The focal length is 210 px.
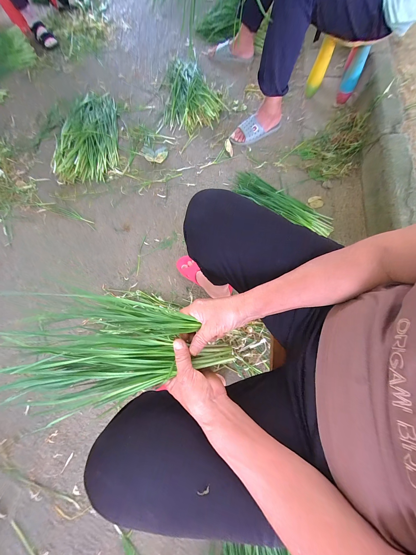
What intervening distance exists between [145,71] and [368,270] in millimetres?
1381

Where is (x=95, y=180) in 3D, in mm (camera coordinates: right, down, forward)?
(-507, -437, 934)

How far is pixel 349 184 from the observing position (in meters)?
0.832

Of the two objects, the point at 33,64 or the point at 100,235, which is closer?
the point at 100,235

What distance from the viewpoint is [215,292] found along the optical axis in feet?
2.324

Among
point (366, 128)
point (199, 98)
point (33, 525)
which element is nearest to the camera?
point (33, 525)

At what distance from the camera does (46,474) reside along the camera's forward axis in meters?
0.640

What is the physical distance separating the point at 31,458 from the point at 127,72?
1.659 m

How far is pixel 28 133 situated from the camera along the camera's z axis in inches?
39.69

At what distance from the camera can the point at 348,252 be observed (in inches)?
12.00

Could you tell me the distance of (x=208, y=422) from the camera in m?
0.268

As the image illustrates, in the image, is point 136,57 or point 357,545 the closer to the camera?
point 357,545

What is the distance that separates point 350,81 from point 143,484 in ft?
4.272

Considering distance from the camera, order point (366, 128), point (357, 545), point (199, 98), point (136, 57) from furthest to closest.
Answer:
point (136, 57), point (199, 98), point (366, 128), point (357, 545)

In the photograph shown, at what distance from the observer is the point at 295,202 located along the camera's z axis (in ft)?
2.729

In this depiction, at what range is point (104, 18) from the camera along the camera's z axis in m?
1.129

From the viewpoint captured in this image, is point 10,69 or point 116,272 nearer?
point 116,272

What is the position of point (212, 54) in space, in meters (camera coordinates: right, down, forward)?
(0.021, -1.017, 0.948)

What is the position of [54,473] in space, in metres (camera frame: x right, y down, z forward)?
(-0.473, 0.603, 0.639)

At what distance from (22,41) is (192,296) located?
1558 millimetres

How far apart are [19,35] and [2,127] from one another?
0.481 m

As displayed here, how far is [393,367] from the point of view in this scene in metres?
0.199

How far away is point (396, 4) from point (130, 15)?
1271mm
